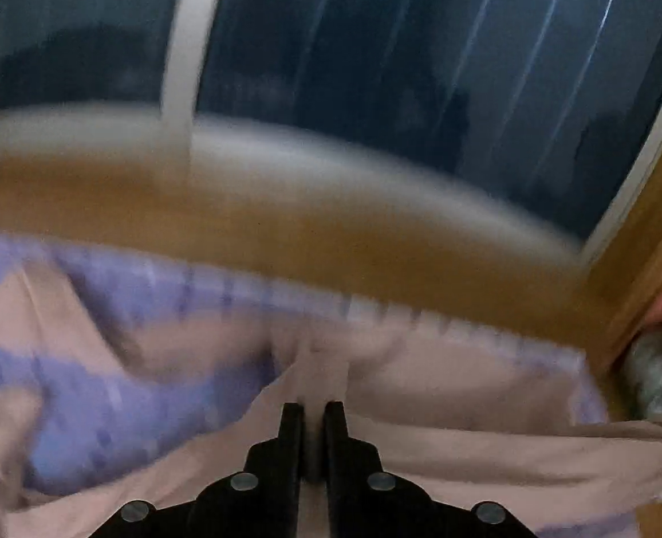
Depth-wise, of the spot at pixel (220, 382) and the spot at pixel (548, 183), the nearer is the spot at pixel (220, 382).
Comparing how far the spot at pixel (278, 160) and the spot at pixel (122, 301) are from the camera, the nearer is the spot at pixel (122, 301).
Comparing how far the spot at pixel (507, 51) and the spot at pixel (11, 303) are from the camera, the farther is the spot at pixel (507, 51).
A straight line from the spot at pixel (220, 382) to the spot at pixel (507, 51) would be 19.0 in long.
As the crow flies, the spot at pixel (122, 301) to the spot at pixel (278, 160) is 9.6 in.
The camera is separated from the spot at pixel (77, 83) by 13.1 in.
